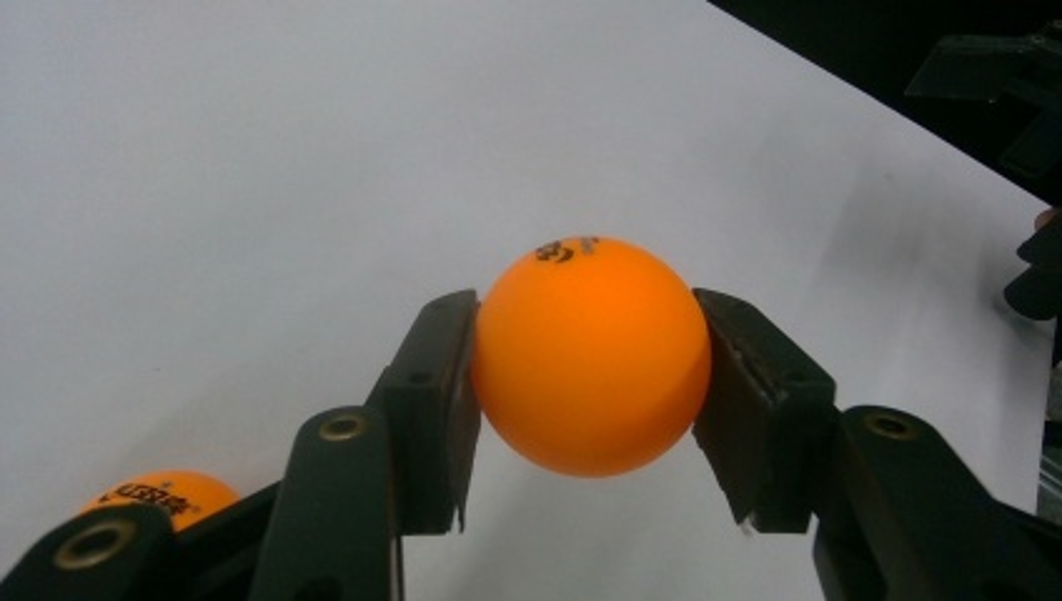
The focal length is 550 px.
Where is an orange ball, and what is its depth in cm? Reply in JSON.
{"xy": [592, 356], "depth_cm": 6.7}
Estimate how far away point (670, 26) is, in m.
0.376
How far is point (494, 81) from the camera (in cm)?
29.3
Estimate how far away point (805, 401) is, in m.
0.066
